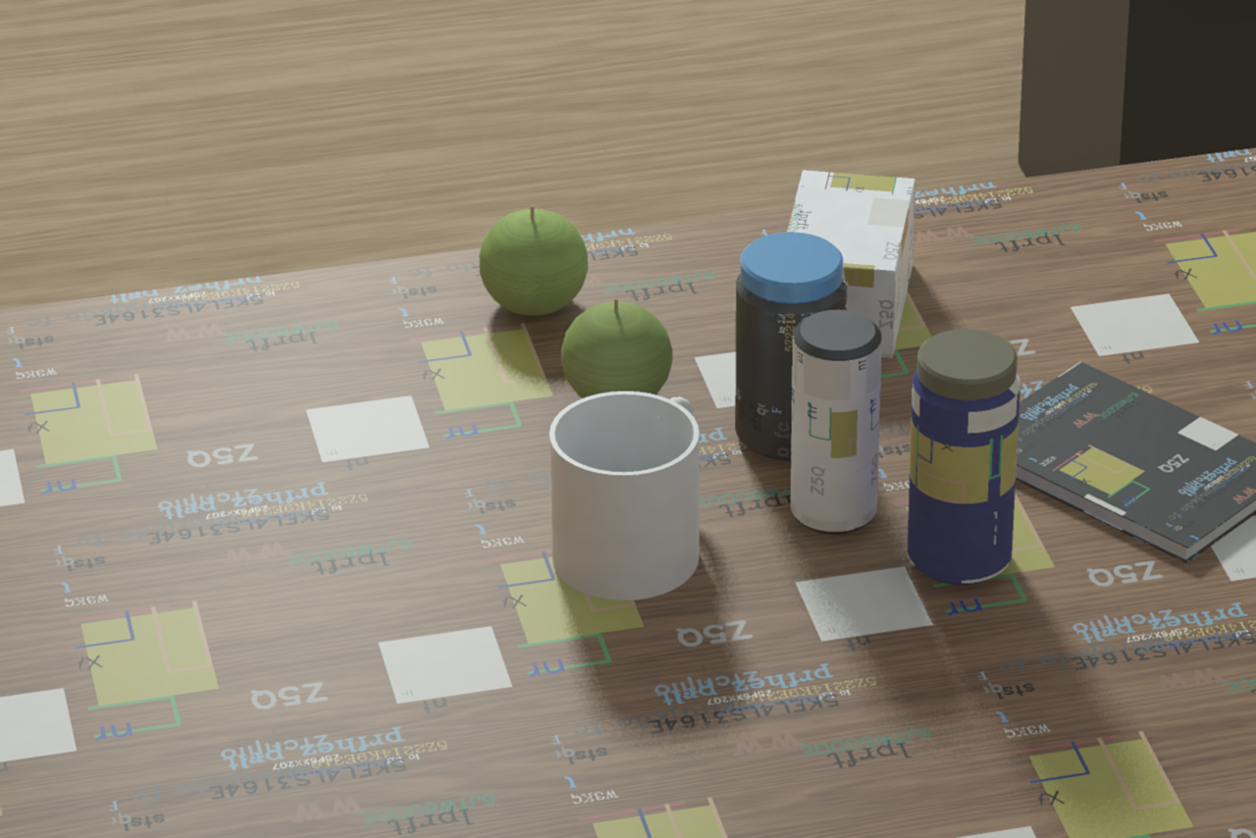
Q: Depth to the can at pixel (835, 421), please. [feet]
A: 8.8
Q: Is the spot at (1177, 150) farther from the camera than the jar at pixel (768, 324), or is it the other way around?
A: spot at (1177, 150)
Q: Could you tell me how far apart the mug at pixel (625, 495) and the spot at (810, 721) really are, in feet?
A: 0.6
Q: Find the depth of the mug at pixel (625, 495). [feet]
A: 8.6
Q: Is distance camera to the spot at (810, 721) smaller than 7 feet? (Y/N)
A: N.
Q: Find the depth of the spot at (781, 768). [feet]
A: 8.3
